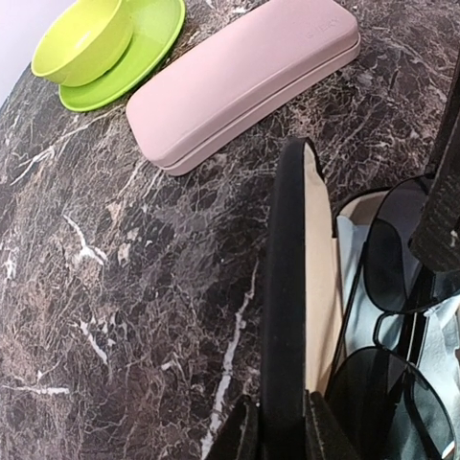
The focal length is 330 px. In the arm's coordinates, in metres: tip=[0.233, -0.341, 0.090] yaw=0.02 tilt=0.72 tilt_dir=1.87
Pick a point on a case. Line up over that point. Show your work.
Case: at (286, 45)
Spot straight below the gripper: (314, 369)
Error right in the picture ≈ -0.002 m
Error up in the picture ≈ 0.186 m
Picture right, in the arm's axes = (cos(yaw), sin(yaw)) = (cos(0.02), sin(0.02)) = (1.000, 0.020)
Picture up, in the arm's axes = (-sin(yaw), cos(yaw)) = (-0.020, 1.000)
Move = error right * picture right + error up * picture up = -0.002 * (1.000, 0.020) + 0.186 * (-0.020, 1.000) = (-0.006, 0.186) m
Target = tip + move = (0.233, -0.341) + (-0.006, 0.186) = (0.227, -0.155) m
Length of the move = sqrt((-0.006)^2 + 0.186^2) = 0.186 m
Lined up before the move (within 0.02 m)? 0.186 >= 0.02, so no
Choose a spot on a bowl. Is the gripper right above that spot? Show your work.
Bowl: at (99, 37)
Spot straight below the gripper: (314, 369)
Error right in the picture ≈ -0.150 m
Error up in the picture ≈ 0.236 m
Picture right, in the arm's axes = (cos(yaw), sin(yaw)) = (cos(0.02), sin(0.02)) = (1.000, 0.020)
Picture up, in the arm's axes = (-sin(yaw), cos(yaw)) = (-0.020, 1.000)
Move = error right * picture right + error up * picture up = -0.150 * (1.000, 0.020) + 0.236 * (-0.020, 1.000) = (-0.155, 0.233) m
Target = tip + move = (0.233, -0.341) + (-0.155, 0.233) = (0.078, -0.108) m
Length of the move = sqrt((-0.155)^2 + 0.233^2) = 0.280 m
Lined up (within 0.02 m)? 0.280 >= 0.02, so no
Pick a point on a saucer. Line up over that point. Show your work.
Saucer: at (158, 19)
Spot straight below the gripper: (314, 369)
Error right in the picture ≈ -0.127 m
Error up in the picture ≈ 0.292 m
Picture right, in the arm's axes = (cos(yaw), sin(yaw)) = (cos(0.02), sin(0.02)) = (1.000, 0.020)
Picture up, in the arm's axes = (-sin(yaw), cos(yaw)) = (-0.020, 1.000)
Move = error right * picture right + error up * picture up = -0.127 * (1.000, 0.020) + 0.292 * (-0.020, 1.000) = (-0.133, 0.289) m
Target = tip + move = (0.233, -0.341) + (-0.133, 0.289) = (0.100, -0.052) m
Length of the move = sqrt((-0.133)^2 + 0.289^2) = 0.318 m
Lined up before the move (within 0.02 m)? 0.318 >= 0.02, so no
